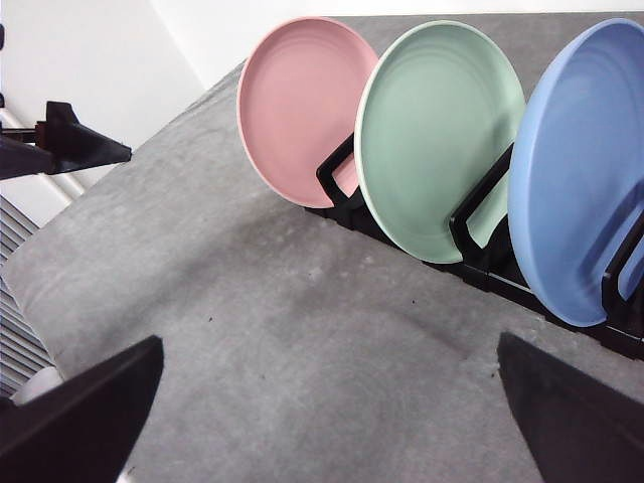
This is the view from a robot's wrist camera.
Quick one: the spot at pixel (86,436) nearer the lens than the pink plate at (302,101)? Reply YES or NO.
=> YES
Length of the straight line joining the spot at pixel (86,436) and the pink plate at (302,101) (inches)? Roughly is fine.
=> 18 inches
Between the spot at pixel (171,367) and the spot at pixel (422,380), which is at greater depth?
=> the spot at pixel (171,367)
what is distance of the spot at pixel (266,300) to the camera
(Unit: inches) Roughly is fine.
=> 19 inches
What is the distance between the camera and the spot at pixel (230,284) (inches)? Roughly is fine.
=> 21 inches
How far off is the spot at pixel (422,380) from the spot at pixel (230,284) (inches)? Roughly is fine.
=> 10 inches
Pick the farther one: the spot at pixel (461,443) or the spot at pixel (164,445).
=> the spot at pixel (164,445)
